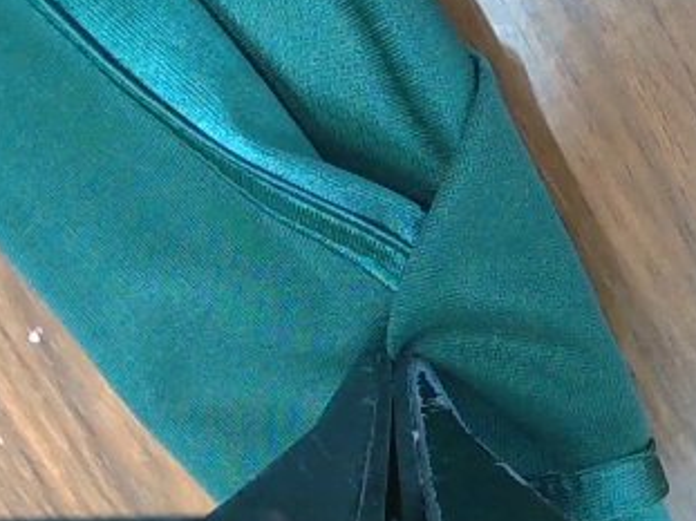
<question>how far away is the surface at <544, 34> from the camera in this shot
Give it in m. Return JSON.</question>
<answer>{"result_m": 0.130}</answer>
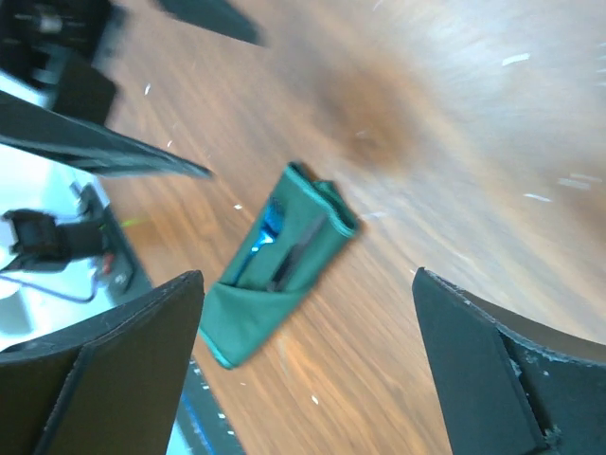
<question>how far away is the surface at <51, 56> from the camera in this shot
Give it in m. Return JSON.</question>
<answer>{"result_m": 0.198}</answer>
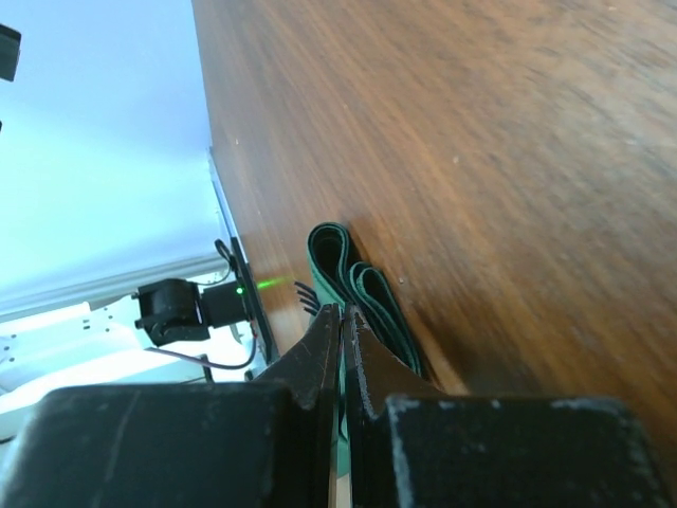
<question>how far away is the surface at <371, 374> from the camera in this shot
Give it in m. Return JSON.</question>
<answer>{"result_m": 0.082}</answer>
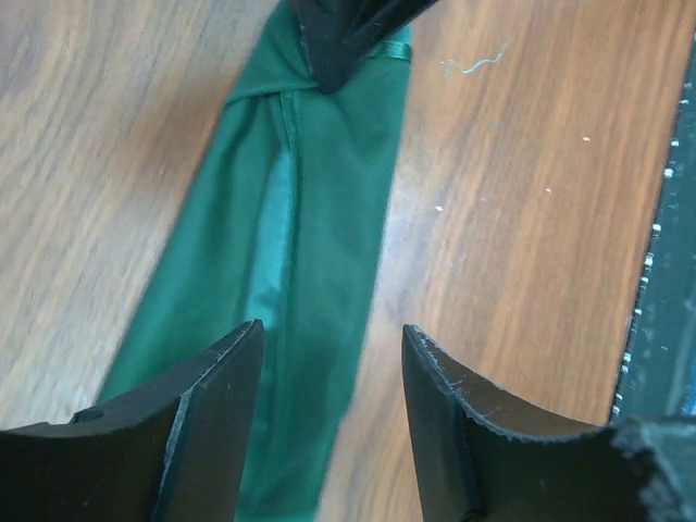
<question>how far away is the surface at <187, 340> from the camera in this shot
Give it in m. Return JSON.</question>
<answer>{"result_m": 0.193}</answer>
